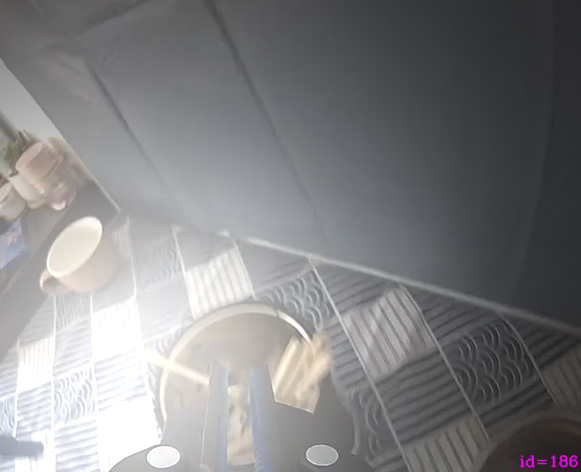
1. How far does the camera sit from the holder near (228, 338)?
about 0.258 metres
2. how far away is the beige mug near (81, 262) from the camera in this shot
about 0.486 metres
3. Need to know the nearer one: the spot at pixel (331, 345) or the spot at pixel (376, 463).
the spot at pixel (376, 463)
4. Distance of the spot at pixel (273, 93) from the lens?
about 0.287 metres
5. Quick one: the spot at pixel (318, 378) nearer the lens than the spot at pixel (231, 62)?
yep
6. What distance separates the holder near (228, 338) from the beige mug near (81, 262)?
about 0.327 metres
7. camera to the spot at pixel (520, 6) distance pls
about 0.152 metres
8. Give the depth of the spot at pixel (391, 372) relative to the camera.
about 0.360 metres
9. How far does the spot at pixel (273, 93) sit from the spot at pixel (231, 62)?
about 0.038 metres
